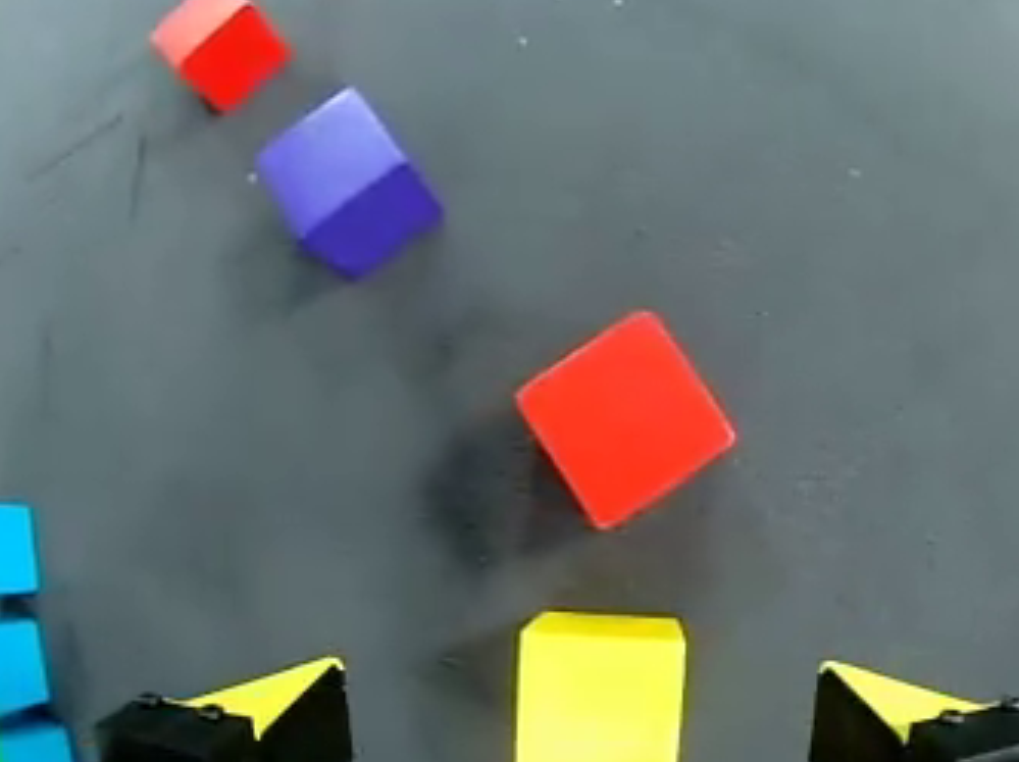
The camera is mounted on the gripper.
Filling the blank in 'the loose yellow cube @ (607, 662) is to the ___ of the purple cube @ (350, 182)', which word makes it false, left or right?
Left
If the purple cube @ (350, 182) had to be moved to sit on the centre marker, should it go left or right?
Right
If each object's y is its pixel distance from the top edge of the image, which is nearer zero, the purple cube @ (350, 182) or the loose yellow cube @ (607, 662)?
The purple cube
